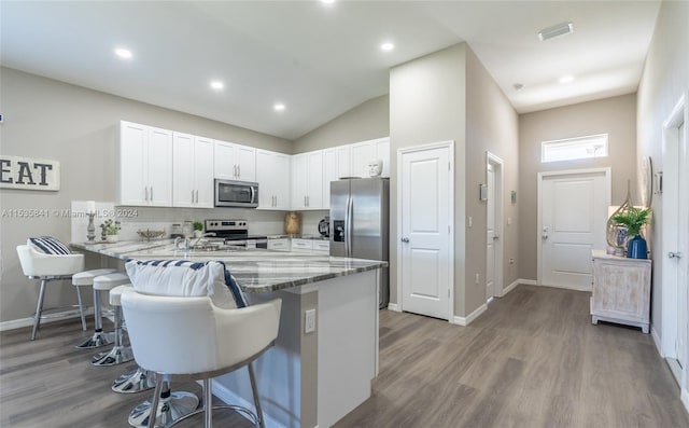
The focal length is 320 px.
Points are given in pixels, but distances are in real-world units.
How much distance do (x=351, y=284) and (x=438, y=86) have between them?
9.56 feet

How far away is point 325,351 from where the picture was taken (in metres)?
1.81

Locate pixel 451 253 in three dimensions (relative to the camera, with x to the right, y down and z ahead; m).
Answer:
(1.25, 0.46, 3.74)

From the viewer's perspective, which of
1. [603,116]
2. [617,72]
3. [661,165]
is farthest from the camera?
[603,116]

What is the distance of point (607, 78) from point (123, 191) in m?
6.66

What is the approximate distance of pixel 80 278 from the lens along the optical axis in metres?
3.01

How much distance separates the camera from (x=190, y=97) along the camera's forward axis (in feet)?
14.6

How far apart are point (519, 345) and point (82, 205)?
514 centimetres

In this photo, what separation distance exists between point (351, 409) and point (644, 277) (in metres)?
3.52

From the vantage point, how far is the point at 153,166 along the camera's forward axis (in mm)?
4258

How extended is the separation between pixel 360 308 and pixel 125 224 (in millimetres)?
3772

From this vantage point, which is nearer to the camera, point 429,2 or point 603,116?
point 429,2

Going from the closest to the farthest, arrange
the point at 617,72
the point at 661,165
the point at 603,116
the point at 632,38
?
the point at 661,165, the point at 632,38, the point at 617,72, the point at 603,116

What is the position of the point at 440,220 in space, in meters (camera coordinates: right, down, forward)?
(1.15, 0.08, 3.84)

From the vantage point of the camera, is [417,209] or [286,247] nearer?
[417,209]

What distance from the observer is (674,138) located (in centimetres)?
276

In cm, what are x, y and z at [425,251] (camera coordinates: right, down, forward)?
(100, 46, 397)

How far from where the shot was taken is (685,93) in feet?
7.25

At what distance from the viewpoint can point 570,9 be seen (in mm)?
3070

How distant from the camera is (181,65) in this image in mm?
3789

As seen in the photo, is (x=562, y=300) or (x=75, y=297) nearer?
(x=75, y=297)

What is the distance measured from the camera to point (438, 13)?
3195mm

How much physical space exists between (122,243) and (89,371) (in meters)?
1.70
